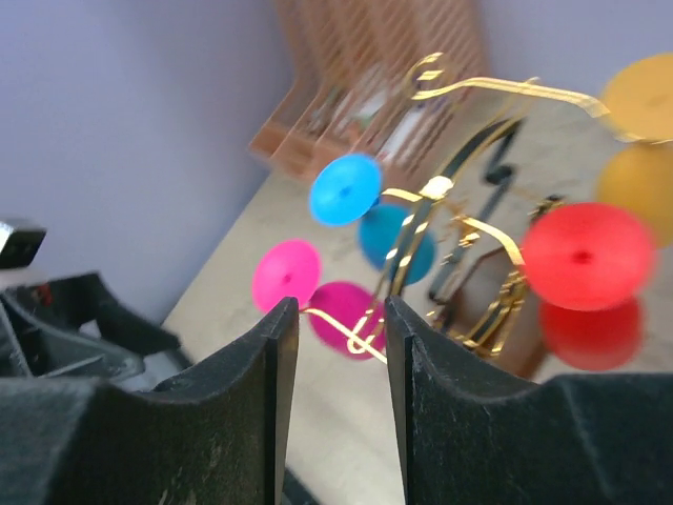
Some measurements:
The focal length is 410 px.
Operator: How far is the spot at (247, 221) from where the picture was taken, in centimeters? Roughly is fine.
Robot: 84 centimeters
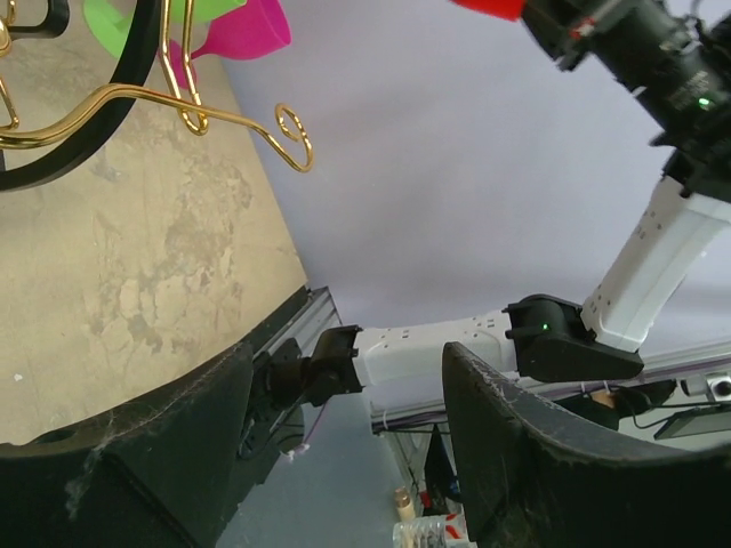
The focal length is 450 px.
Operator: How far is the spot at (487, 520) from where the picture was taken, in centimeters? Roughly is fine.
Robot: 9 centimeters
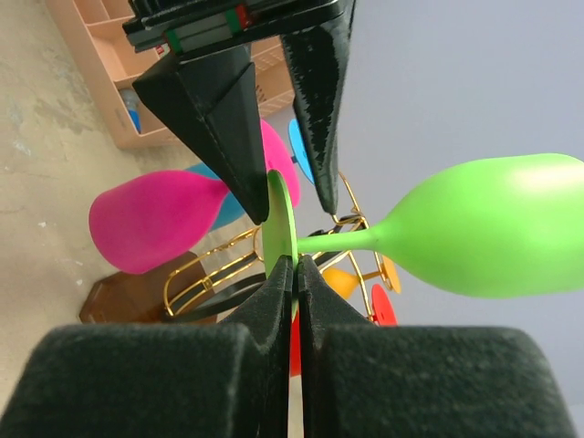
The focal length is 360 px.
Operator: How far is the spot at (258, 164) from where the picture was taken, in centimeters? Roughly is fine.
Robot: 17 centimeters
